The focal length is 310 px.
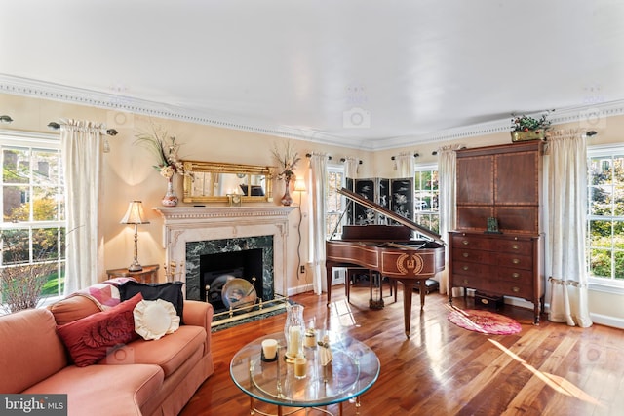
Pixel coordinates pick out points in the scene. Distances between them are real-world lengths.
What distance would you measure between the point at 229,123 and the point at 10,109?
2210 millimetres

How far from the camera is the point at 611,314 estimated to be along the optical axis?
12.3ft

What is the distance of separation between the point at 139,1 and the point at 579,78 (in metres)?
3.63

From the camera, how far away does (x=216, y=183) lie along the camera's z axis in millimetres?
4184

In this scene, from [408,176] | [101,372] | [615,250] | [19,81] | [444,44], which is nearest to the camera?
[101,372]

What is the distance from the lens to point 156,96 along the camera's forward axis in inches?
136

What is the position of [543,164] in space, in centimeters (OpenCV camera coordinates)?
(304, -58, 410)

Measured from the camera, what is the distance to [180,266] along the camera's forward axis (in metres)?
3.85

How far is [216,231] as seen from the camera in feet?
13.6

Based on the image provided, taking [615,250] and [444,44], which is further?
[615,250]

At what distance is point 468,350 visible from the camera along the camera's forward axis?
3.14 metres

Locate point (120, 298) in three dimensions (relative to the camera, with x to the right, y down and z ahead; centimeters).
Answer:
(-152, 72, 247)

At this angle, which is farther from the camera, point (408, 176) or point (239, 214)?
point (408, 176)

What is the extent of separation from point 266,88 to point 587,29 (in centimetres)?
253

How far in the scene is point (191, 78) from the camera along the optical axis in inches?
115

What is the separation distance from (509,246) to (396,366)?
2.32 meters

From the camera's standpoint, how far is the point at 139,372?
1.84 metres

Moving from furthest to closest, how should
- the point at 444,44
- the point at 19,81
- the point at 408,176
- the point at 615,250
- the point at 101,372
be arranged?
1. the point at 408,176
2. the point at 615,250
3. the point at 19,81
4. the point at 444,44
5. the point at 101,372

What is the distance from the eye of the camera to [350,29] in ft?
6.72

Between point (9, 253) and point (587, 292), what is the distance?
20.9 feet

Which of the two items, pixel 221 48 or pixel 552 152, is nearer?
pixel 221 48

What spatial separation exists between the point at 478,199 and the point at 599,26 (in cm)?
271

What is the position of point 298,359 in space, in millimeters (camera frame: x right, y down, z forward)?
(-83, 953, 1968)
